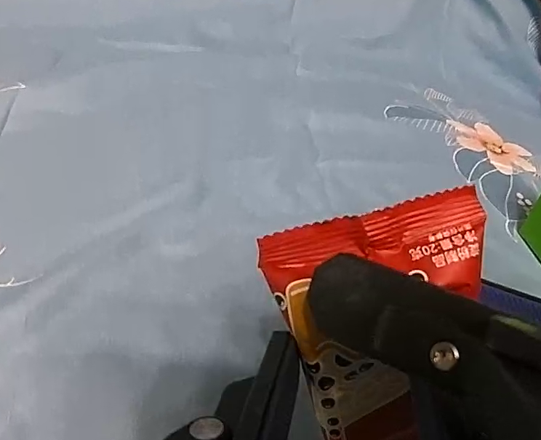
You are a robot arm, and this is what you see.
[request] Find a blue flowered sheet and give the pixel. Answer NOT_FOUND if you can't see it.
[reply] (187,107)
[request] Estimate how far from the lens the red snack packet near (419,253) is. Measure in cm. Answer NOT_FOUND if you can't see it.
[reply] 10.5
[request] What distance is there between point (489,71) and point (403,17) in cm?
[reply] 16.6
